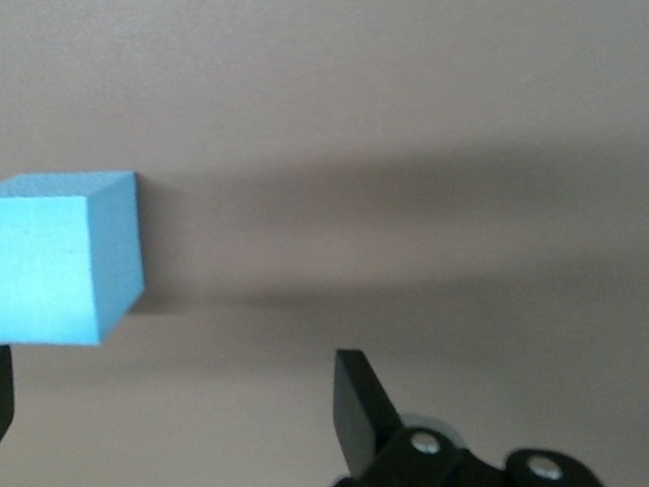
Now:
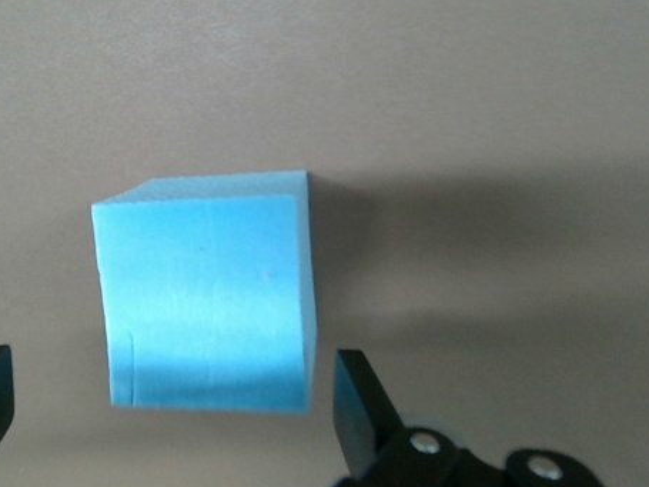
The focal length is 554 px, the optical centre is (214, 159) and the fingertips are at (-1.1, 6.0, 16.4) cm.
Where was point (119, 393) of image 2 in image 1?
out of view
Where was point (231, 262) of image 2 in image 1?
[46, 242]
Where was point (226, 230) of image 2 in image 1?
[41, 220]
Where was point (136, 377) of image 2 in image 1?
out of view
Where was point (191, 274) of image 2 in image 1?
[20, 250]
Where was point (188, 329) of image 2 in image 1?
[19, 287]
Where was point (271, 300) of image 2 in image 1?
[72, 269]
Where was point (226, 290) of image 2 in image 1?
[43, 261]
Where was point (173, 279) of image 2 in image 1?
[8, 253]
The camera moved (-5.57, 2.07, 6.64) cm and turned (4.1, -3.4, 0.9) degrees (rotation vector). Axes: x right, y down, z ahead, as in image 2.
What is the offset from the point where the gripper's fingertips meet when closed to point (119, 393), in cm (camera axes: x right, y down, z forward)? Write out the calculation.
Same point in image 1: out of view, so can't triangulate
Depth: about 15.4 cm
Right of the camera = (x - centre x) * depth / focal length = (119 - 214) * 15.4 / 554 = -2.6 cm
Down from the camera = (y - centre y) * depth / focal length = (393 - 159) * 15.4 / 554 = 6.5 cm
Offset = (right, down, depth) - fingertips = (-2.6, 6.5, 15.4) - (-1.1, 6.0, 16.4) = (-1.5, 0.5, -1.0) cm
Would the fingertips close on that exact spot? yes
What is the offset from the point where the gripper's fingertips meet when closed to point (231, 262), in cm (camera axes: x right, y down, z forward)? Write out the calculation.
Same point in image 1: (46, 242)
Lens distortion: small
With the camera's turn undone = (46, 242) rotated by (-4.1, 3.4, -0.9) degrees = (81, 284)
Parallax in x = 81 - 231 = -150 px
Pixels from centre = 81 - 214 = -133 px
Depth = (focal length * move right - pixels from centre * move ahead) / parallax = (554 * (-5.57) - (-133) * 6.64) / (-150) = (-3085.78 - (-883.12)) / (-150) = -2202.66 / (-150) = 14.7 cm
Right of the camera = (x - centre x) * depth / focal length = (231 - 214) * 14.7 / 554 = 0.5 cm
Down from the camera = (y - centre y) * depth / focal length = (262 - 159) * 14.7 / 554 = 2.7 cm
Offset = (right, down, depth) - fingertips = (0.5, 2.7, 14.7) - (-1.1, 6.0, 16.4) = (1.6, -3.3, -1.7) cm
Would the fingertips close on that exact spot? no
